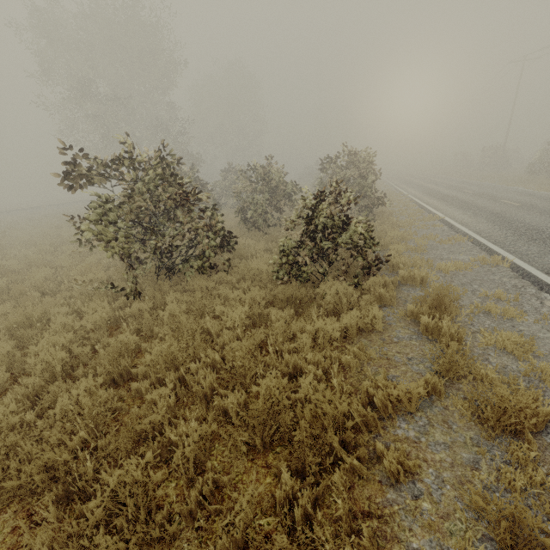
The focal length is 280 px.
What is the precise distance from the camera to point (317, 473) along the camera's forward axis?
280cm

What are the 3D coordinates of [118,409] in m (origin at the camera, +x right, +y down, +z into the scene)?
(-2.22, 1.91, 3.90)

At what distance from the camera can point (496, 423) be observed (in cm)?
296

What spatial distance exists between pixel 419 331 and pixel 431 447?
2.27m

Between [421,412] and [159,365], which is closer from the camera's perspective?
[421,412]

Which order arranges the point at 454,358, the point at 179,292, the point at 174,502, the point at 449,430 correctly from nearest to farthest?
the point at 174,502 < the point at 449,430 < the point at 454,358 < the point at 179,292

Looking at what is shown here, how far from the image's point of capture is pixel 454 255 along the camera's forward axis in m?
8.23

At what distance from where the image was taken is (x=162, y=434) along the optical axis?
3.49 metres

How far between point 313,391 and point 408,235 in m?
8.95

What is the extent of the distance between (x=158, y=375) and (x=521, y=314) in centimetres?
633

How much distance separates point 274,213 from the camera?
17.5 meters

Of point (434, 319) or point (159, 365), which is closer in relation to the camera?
point (159, 365)

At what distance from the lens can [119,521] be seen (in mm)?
2432

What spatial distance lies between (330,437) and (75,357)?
497 centimetres

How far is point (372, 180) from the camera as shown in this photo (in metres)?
12.2

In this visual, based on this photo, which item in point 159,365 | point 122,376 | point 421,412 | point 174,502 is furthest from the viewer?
point 122,376

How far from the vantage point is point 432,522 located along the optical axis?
2332 mm

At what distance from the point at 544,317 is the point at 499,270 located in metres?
2.50

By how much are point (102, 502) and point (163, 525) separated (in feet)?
2.09

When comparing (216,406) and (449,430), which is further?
(216,406)

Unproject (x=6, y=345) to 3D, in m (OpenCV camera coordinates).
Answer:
(-4.69, 1.24, 4.80)

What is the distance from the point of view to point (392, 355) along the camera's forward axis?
435 centimetres
